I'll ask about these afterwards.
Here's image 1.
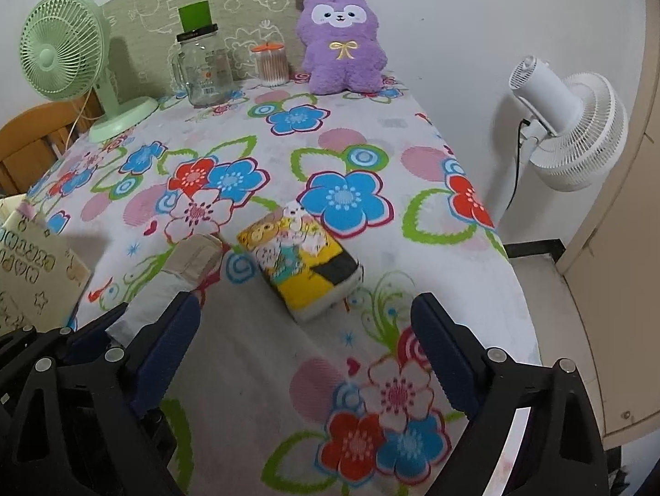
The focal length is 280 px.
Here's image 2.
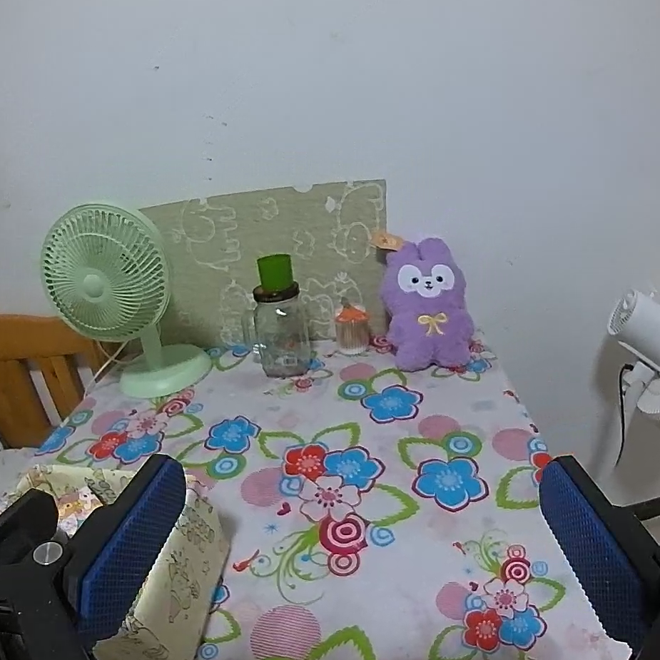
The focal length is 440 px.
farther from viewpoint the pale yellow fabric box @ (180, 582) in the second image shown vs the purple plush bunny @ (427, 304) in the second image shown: The purple plush bunny.
